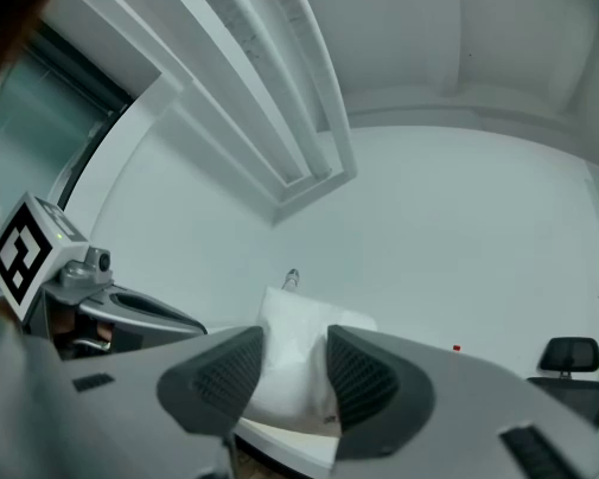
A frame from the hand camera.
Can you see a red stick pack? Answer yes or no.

No.

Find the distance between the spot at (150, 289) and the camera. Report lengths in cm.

The depth is 57.2 cm.

